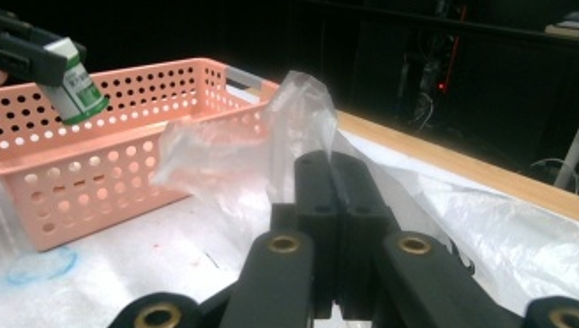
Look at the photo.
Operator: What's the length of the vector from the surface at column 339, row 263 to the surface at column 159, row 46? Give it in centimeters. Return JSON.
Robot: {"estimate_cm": 125.5}
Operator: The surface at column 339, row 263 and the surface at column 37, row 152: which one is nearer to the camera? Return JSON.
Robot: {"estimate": "surface at column 339, row 263"}
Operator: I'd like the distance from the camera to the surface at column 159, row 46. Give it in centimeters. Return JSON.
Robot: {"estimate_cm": 120.3}
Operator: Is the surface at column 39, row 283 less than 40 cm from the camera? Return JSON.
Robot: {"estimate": true}
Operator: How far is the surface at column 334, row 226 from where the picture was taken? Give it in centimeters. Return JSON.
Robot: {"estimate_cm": 8.2}
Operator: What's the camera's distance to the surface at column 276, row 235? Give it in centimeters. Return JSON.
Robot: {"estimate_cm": 7.5}
